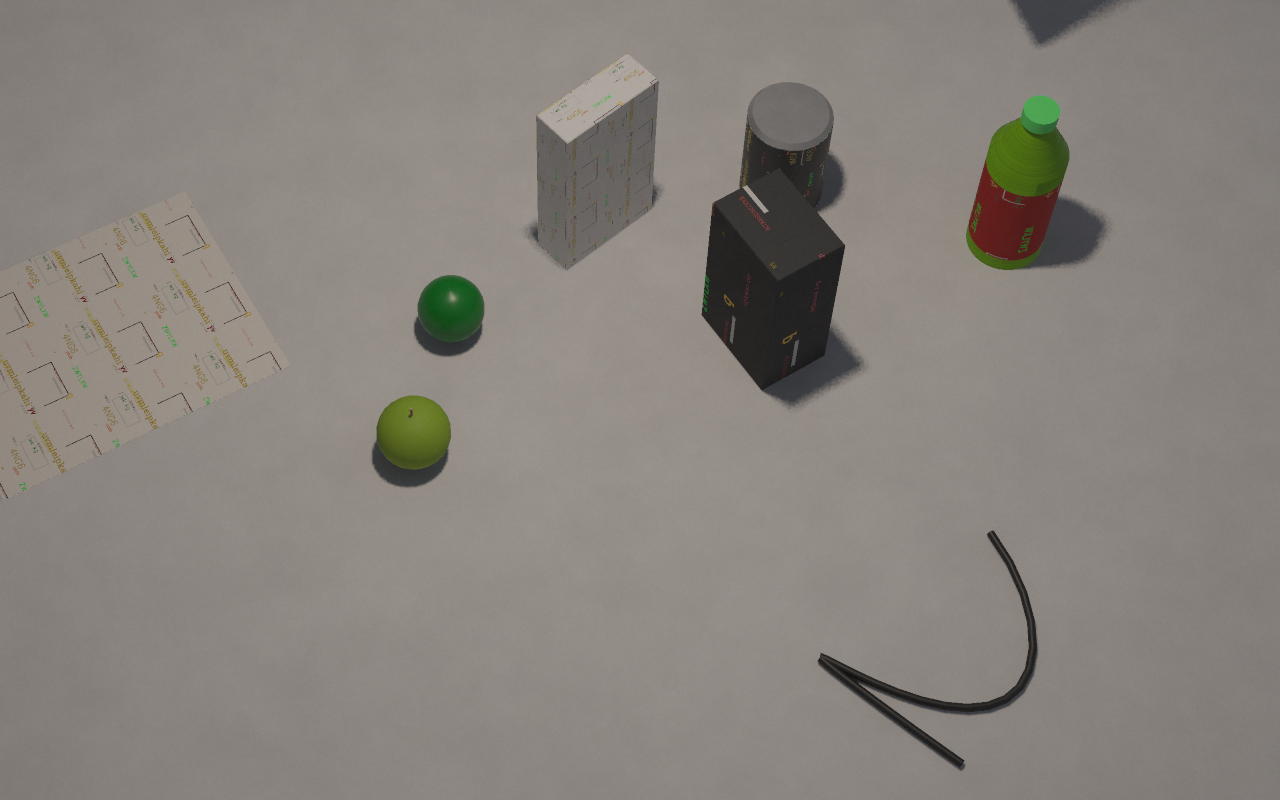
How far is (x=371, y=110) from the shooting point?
2.001 metres

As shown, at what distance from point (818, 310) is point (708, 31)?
38.5 cm

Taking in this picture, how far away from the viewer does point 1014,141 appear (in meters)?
1.814

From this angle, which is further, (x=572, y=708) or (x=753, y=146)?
(x=753, y=146)

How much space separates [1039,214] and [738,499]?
0.357 metres

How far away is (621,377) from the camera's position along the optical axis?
186.1cm

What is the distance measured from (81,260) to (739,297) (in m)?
0.576

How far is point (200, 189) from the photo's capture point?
1.949 m

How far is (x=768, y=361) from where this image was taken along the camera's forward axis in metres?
1.821

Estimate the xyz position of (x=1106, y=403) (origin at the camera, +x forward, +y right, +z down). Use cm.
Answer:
(186.2, 39.5, 0.3)

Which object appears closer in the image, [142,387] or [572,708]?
[572,708]

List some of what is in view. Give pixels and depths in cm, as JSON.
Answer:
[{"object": "ball", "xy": [451, 308], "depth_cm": 183.0}, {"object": "box", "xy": [596, 160], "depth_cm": 181.7}]

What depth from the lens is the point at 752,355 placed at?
6.029 ft

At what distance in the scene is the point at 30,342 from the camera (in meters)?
1.861

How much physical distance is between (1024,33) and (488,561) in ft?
2.438

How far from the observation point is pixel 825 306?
1.803m

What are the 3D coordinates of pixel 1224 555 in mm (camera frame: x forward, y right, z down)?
(1790, 476, 127)
